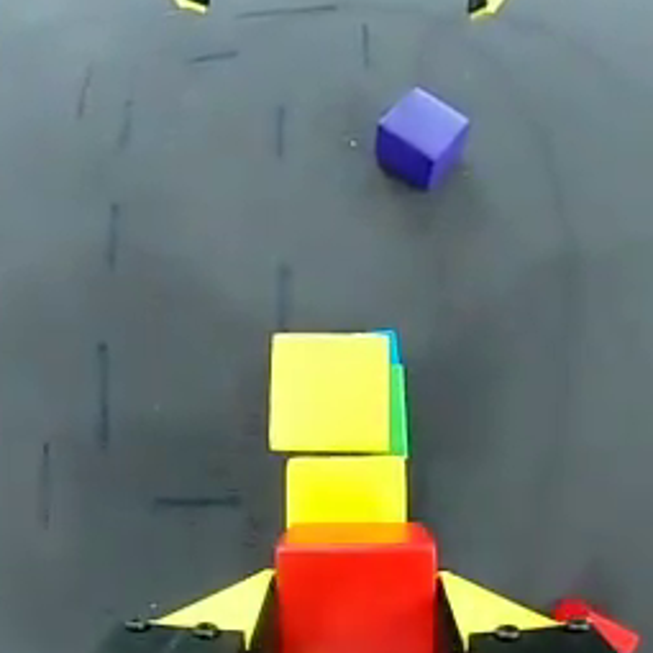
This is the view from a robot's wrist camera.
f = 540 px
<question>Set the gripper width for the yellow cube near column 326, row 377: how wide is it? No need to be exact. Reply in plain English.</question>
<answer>My estimate is 0.03 m.</answer>
